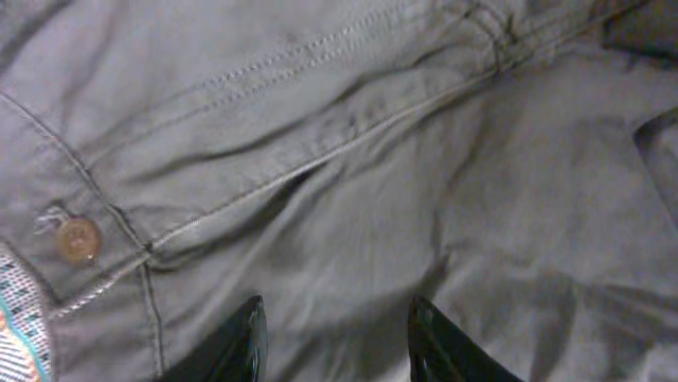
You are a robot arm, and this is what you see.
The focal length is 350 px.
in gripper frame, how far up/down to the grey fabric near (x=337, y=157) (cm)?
Up by 2.0 centimetres.
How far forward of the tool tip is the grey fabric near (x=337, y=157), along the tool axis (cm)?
6.8 centimetres.
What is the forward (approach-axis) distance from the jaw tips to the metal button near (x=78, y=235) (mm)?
37 millimetres.
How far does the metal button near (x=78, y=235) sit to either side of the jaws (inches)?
Left by 3.8 inches.
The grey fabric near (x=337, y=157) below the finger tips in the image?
No.
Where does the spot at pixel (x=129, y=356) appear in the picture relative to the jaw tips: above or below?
Below.
